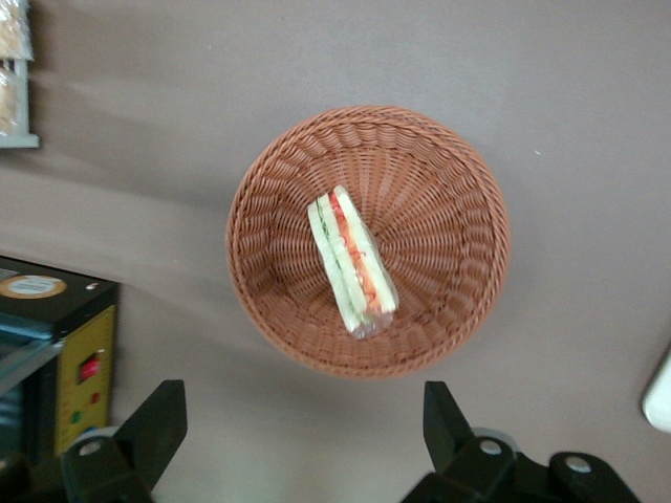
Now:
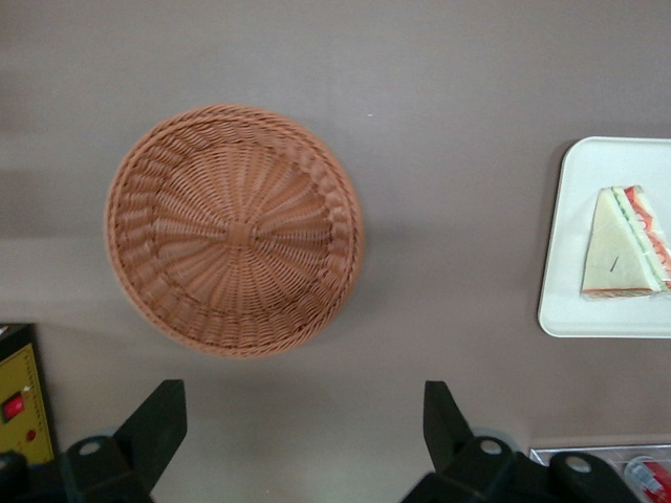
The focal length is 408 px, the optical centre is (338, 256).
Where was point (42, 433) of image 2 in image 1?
[103, 397]
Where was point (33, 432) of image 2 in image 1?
[97, 395]
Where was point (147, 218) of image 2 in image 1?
[271, 206]
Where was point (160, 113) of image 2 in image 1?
[315, 97]
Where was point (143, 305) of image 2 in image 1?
[247, 297]
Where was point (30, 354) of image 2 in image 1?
[112, 316]
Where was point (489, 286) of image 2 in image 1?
[601, 358]
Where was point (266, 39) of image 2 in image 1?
[453, 44]
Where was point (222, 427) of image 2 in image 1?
[281, 431]
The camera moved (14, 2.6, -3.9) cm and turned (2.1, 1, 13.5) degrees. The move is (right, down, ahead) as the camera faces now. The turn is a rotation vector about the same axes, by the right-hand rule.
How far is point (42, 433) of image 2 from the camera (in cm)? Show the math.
Match in image 1: (103, 397)
Lens distortion: small
Without the rotation = (103, 397) rotated by (-2.1, -1, -13.5) degrees = (132, 469)
Shift in x = 132 - 42 = 90 px
Pixels from centre = 132 - 338 = -206 px
Depth = (focal length * move right - pixels from centre * move ahead) / shift = (408 * 14 - (-206) * (-3.9)) / 90 = (5712 - 803.4) / 90 = 4908.6 / 90 = 54.5 cm
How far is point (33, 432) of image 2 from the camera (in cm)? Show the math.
Match in image 1: (97, 395)
Lens distortion: small
Without the rotation = (97, 395) rotated by (-2.1, -1, -13.5) degrees = (126, 468)
Shift in x = 126 - 33 = 93 px
Pixels from centre = 126 - 338 = -212 px
Depth = (focal length * move right - pixels from centre * move ahead) / shift = (408 * 14 - (-212) * (-3.9)) / 93 = (5712 - 826.8) / 93 = 4885.2 / 93 = 52.5 cm
